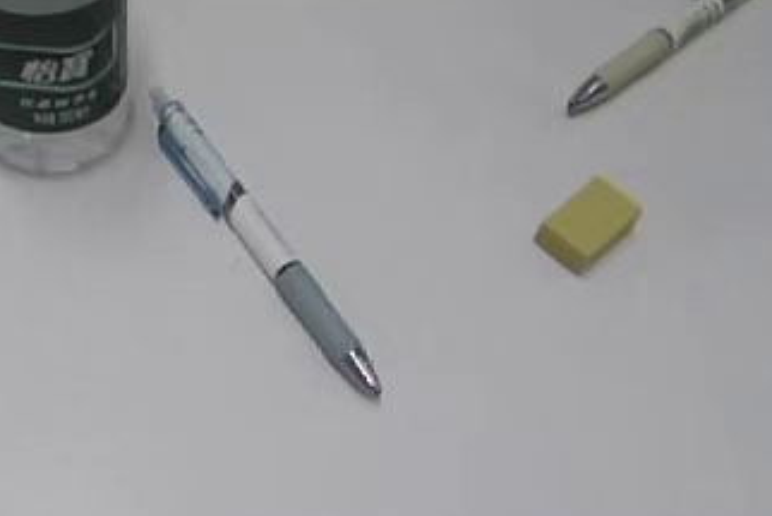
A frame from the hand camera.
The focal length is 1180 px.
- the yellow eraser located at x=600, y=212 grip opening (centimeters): 2
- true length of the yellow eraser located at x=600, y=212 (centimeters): 4
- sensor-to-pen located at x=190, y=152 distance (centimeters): 42
